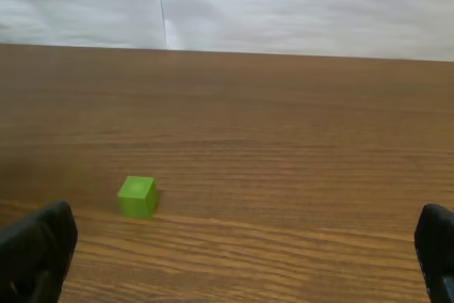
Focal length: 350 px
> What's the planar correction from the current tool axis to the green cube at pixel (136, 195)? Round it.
left 10 centimeters / down 13 centimeters
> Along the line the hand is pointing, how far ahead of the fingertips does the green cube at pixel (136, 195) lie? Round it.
around 16 centimeters
